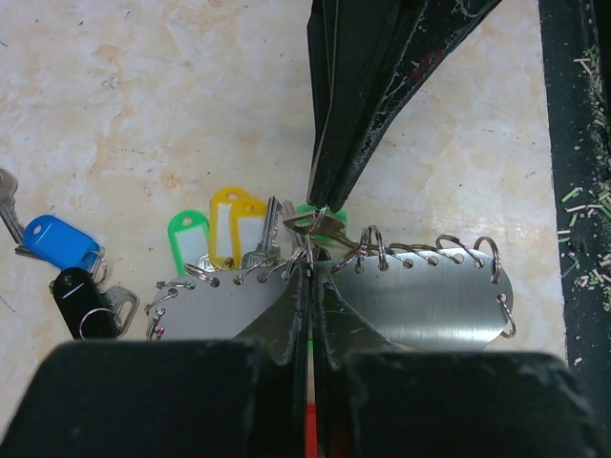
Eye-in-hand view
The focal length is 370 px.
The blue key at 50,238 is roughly 2.2 centimeters across.
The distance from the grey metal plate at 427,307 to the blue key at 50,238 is 20.0 centimeters.
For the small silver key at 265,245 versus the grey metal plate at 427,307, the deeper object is the small silver key.
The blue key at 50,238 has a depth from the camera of 20.4 centimeters.
